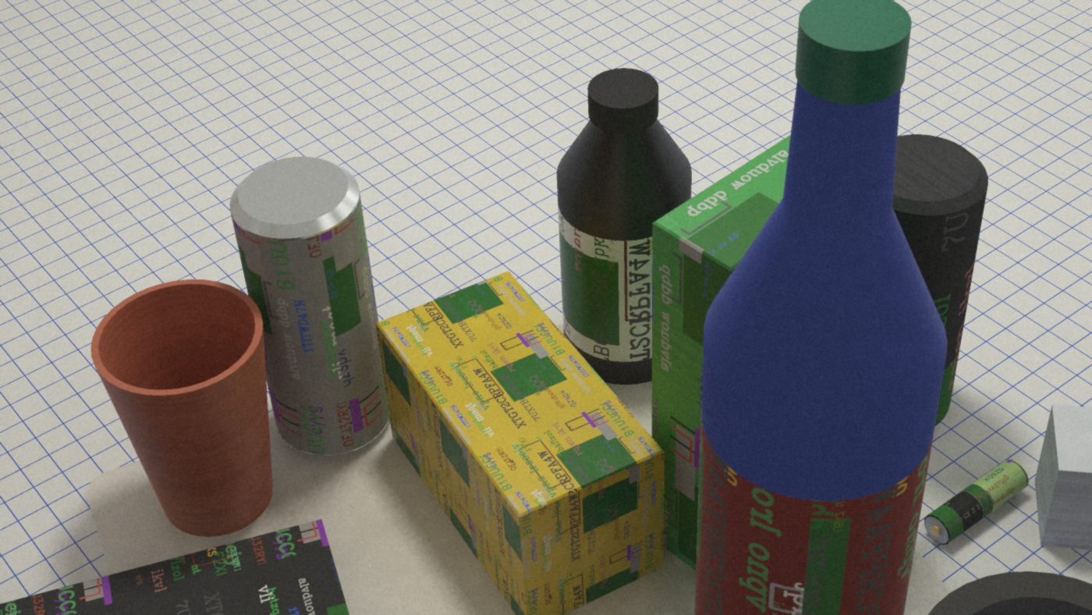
camera range to the battery located at (976, 502) (centimetres) = 69.5
less depth (the bottle located at (823, 354) vs the point at (199, 353)) = bottle located at (823, 354)
closer to viewer the point at (944, 333) vs the cup located at (200, 424) = point at (944, 333)
the point at (328, 310) depth from viewpoint (centimetres) = 68.7
3D distance between the cup located at (200, 424) and the bottle located at (823, 354) (centimetres) = 28.0
Euclidean distance the battery located at (976, 502) to the point at (590, 371) (centimetres) = 17.2
